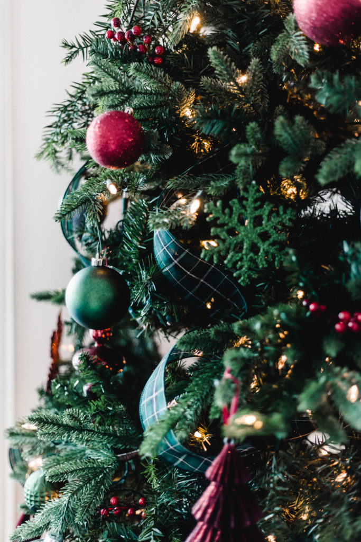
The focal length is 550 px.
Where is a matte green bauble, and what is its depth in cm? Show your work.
Pixel: (97, 297)
Edge pixels: (67, 307), (128, 287)
Size in pixels = √((128 − 67)² + (307 − 287)²) = 64 px
Real size ≈ 8.3 cm
Distance from the camera = focal length × real size / size in pixels = 550 × 8.3 / 64 = 71.3 cm
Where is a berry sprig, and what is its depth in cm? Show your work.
Pixel: (135, 41)
Edge pixels: (111, 26), (162, 58)
Size in pixels = √((162 − 111)² + (58 − 26)²) = 60 px
Real size ≈ 8.1 cm
Distance from the camera = focal length × real size / size in pixels = 550 × 8.1 / 60 = 74.2 cm
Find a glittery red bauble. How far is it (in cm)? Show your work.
Pixel: (114, 139)
Edge pixels: (88, 128), (141, 151)
Size in pixels = √((141 − 88)² + (151 − 128)²) = 58 px
Real size ≈ 6.9 cm
Distance from the camera = focal length × real size / size in pixels = 550 × 6.9 / 58 = 65.4 cm
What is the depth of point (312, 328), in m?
0.57
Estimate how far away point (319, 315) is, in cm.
58.1
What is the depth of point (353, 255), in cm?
55.6
